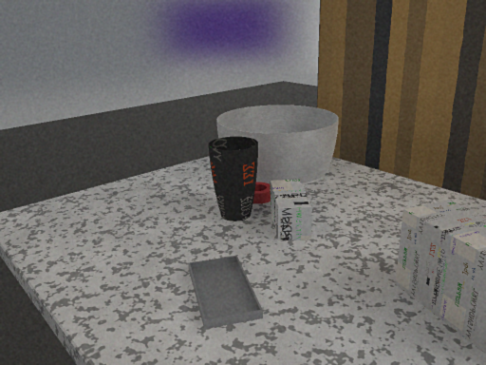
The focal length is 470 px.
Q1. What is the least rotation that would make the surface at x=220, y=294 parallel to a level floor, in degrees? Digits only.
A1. 0

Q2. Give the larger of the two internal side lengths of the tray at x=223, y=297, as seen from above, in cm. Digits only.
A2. 11.6

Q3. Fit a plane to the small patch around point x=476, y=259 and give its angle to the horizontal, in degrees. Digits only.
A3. 90

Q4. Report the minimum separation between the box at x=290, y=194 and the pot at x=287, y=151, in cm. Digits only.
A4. 9.2

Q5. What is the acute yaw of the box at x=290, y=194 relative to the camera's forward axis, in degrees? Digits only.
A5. 2

